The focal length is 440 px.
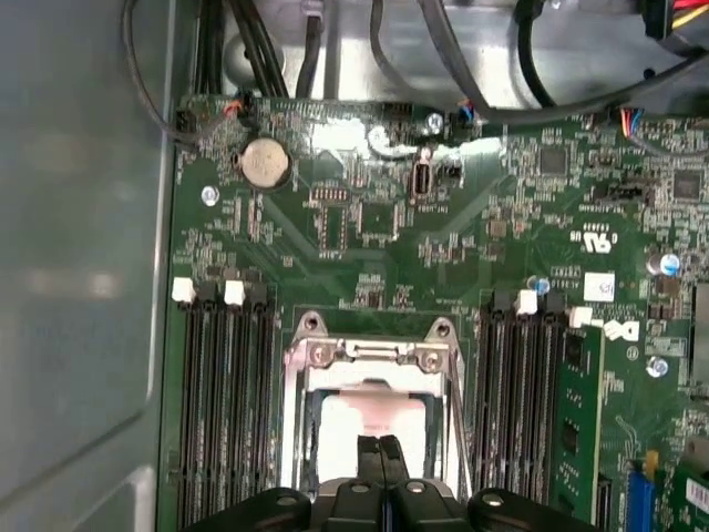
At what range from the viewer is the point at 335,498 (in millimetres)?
104

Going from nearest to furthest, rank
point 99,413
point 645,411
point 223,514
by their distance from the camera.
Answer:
point 223,514, point 99,413, point 645,411

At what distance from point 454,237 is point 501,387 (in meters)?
0.066

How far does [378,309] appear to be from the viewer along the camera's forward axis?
188mm

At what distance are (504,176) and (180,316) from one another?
151 millimetres

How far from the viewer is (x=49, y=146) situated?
0.117 m

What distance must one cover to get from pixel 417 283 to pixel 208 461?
0.383 feet

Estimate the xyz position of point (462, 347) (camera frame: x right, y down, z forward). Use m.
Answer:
(0.046, 0.033, 0.186)

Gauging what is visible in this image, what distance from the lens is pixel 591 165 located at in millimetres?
187

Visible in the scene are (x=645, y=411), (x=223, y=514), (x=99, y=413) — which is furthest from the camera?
(x=645, y=411)

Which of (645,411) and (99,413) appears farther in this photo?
(645,411)

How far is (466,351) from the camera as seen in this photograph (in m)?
0.186

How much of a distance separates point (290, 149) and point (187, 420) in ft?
0.407

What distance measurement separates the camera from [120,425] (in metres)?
0.159

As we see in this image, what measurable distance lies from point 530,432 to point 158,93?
0.679 feet

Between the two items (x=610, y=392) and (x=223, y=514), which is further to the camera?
(x=610, y=392)

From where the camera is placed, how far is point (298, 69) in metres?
0.205

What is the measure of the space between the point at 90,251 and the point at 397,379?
121 mm

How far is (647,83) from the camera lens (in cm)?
17.3

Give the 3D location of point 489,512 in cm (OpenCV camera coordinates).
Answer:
(3.0, 5.5, 9.8)

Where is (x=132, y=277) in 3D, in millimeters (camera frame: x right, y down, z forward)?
(-84, 3, 164)

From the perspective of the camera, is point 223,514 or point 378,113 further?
point 378,113

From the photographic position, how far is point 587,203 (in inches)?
7.37
